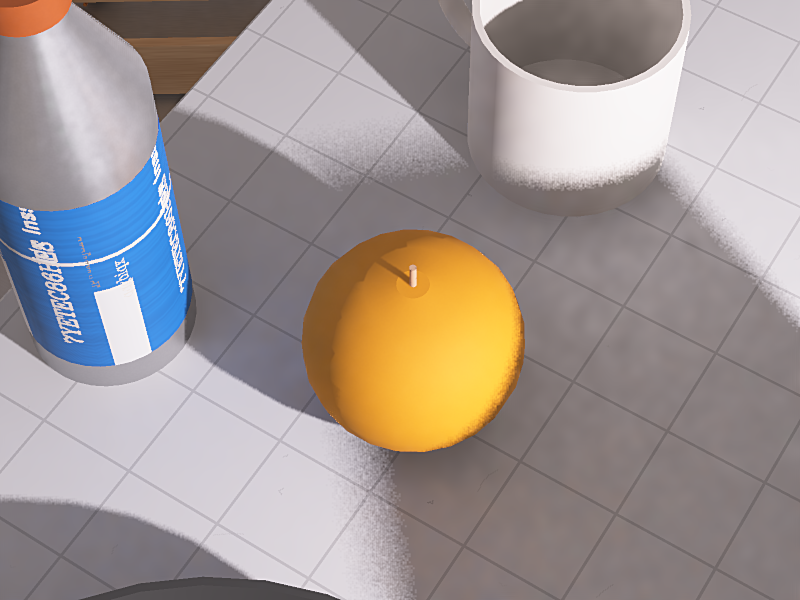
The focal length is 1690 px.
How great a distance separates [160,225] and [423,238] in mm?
93

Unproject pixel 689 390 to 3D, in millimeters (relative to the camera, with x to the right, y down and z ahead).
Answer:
(110, 35, 643)

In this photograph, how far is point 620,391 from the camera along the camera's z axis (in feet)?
2.111

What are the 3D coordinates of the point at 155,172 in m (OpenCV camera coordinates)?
(-0.083, -0.043, 0.571)

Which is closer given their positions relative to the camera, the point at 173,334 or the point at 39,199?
the point at 39,199

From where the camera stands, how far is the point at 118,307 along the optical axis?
0.604 m

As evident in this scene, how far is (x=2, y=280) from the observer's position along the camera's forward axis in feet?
5.562

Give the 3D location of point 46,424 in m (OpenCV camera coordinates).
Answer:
(-0.134, 0.047, 0.638)

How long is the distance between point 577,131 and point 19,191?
216 mm

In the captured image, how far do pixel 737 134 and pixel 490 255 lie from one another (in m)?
0.122

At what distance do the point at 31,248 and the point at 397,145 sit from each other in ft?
0.626

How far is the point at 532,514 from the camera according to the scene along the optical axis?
0.616 m

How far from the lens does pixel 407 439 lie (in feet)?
1.943

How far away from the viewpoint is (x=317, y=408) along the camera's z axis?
0.641 m

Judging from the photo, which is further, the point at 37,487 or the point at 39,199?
the point at 37,487

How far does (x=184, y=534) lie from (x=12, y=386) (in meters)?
0.094

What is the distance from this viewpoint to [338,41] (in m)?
0.740

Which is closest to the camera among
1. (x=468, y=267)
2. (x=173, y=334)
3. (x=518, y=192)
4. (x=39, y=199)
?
(x=39, y=199)

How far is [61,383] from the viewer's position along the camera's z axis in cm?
64.8

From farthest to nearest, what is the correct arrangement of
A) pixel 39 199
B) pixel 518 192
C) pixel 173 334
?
pixel 518 192 > pixel 173 334 > pixel 39 199

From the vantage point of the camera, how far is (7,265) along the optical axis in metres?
0.600

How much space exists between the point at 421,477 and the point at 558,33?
0.208m
